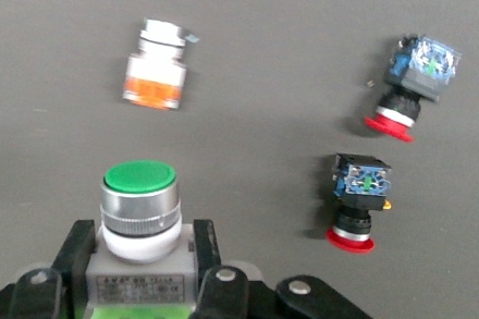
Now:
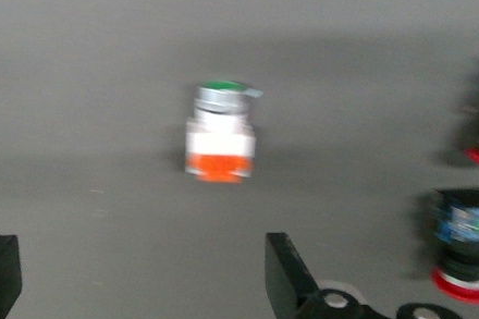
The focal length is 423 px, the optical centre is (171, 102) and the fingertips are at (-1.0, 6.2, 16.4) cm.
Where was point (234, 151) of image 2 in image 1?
[167, 81]
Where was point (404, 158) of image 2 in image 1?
[312, 118]
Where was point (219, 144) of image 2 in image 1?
[155, 71]
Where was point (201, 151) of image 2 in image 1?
[139, 76]
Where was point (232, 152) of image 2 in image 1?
[165, 82]
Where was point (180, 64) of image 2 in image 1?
[133, 4]
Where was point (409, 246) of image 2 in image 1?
[309, 204]
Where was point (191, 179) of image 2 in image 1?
[127, 103]
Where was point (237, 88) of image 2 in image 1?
[179, 27]
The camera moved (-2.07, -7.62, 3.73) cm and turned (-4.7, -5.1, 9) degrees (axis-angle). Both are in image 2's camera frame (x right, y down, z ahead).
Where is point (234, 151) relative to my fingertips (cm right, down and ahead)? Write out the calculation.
Same point in image 1: (167, 81)
Lens distortion: small
Corrected for the turn = (167, 81) rotated by (4.7, 5.1, -9) degrees = (199, 44)
Parallax in y = 44 − 151 = -107 px
Pixels from centre = 44 − 102 = -58 px
Depth = (focal length × move down − pixels from centre × move ahead) / parallax = (423 × (-7.62) − (-58) × 3.73) / (-107) = (-3223.26 − (-216.34)) / (-107) = -3006.92 / (-107) = 28.1 cm
Right of the camera = (x − centre x) × depth / focal length = (234 − 171) × 28.1 / 423 = 4.2 cm
Down from the camera = (y − centre y) × depth / focal length = (151 − 102) × 28.1 / 423 = 3.3 cm
From the fingertips = (right, down, depth) − fingertips = (4.2, 3.3, 28.1) − (-1.0, 6.2, 16.4) = (5.2, -2.9, 11.7) cm
Between the fingers? no
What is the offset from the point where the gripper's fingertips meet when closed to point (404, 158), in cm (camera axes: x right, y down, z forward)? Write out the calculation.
Same point in image 1: (312, 118)
Lens distortion: small
Corrected for the turn = (312, 118) rotated by (4.7, 5.1, -9) degrees = (354, 57)
Parallax in y = 57 − 158 = -101 px
Pixels from centre = 57 − 102 = -45 px
Depth = (focal length × move down − pixels from centre × move ahead) / parallax = (423 × (-7.62) − (-45) × 3.73) / (-101) = (-3223.26 − (-167.85)) / (-101) = -3055.41 / (-101) = 30.3 cm
Right of the camera ≈ 16.9 cm
Down from the camera ≈ 4.0 cm
From the fingertips = (right, down, depth) − fingertips = (16.9, 4.0, 30.3) − (-1.0, 6.2, 16.4) = (17.9, -2.2, 13.9) cm
Between the fingers? no
